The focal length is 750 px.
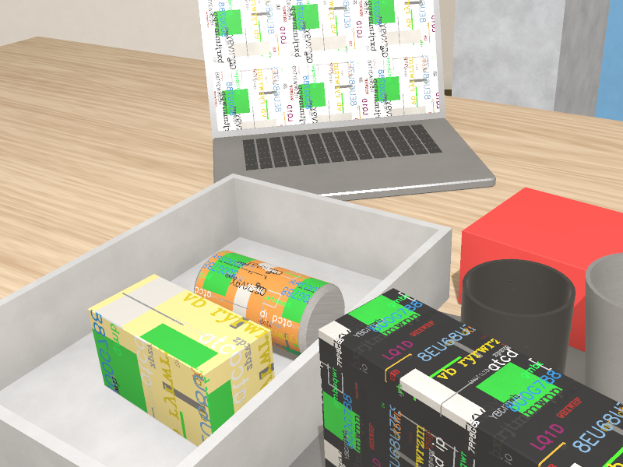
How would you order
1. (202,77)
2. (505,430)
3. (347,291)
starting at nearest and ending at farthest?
(505,430) → (347,291) → (202,77)

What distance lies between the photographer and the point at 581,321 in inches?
24.41

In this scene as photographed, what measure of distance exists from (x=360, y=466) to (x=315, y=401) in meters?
0.114

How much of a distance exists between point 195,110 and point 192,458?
890mm

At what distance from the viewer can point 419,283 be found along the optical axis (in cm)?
64.9

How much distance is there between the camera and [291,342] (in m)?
0.609

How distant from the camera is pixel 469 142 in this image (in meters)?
1.070

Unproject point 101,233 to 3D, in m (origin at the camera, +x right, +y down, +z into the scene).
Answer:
(-0.243, 0.000, 0.870)

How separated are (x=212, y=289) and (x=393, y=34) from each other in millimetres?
603

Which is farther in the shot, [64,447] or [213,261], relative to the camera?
[213,261]

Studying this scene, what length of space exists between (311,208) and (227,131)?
0.383 meters

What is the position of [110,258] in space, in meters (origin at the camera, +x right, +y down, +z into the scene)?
(-0.184, 0.022, 0.686)

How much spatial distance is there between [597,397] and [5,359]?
0.467 meters

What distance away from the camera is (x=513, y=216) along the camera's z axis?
2.252ft

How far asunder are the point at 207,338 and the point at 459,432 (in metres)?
0.238

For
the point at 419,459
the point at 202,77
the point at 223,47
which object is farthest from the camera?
the point at 202,77

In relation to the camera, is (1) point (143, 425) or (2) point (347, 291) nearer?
(1) point (143, 425)

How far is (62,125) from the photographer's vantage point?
1.217m

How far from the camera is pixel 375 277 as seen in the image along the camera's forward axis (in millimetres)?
748

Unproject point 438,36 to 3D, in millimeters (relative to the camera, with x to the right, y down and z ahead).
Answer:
(187, -291, 1110)

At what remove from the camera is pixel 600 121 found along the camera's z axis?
1.120 m

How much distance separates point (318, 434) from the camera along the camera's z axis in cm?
55.7

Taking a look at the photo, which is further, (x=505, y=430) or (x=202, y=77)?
(x=202, y=77)
